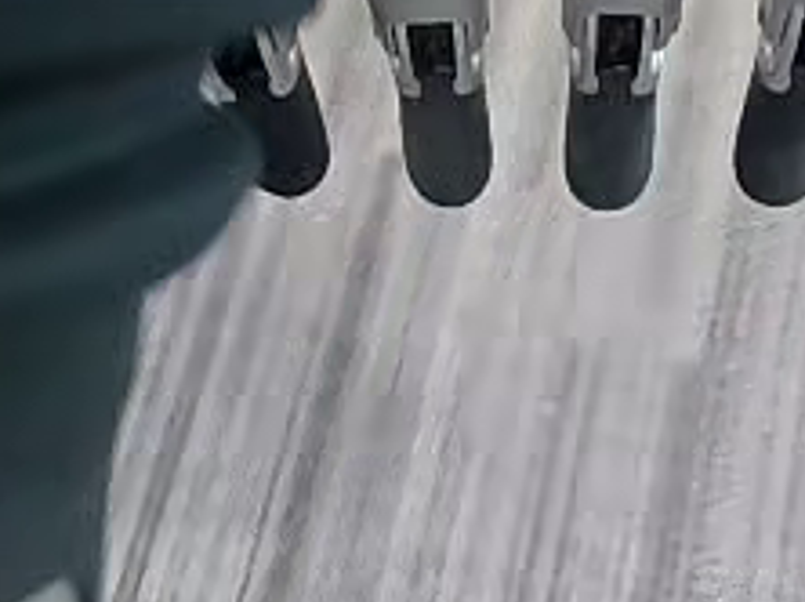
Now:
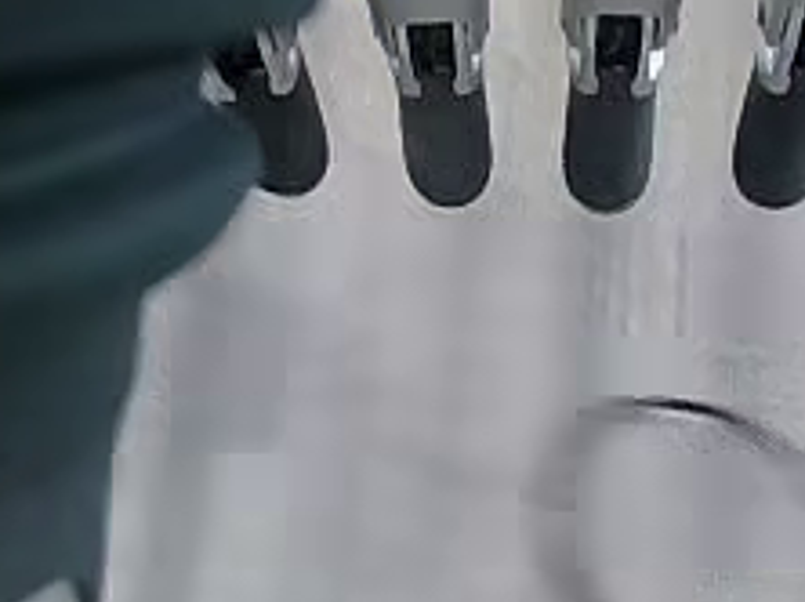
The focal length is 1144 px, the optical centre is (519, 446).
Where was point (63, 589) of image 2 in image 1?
on the gripper
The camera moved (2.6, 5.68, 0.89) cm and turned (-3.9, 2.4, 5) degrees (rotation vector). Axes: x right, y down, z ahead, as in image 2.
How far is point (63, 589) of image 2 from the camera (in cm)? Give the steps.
In image 1: it moves with the camera, so can't triangulate
Estimated depth ≈ 7.0 cm
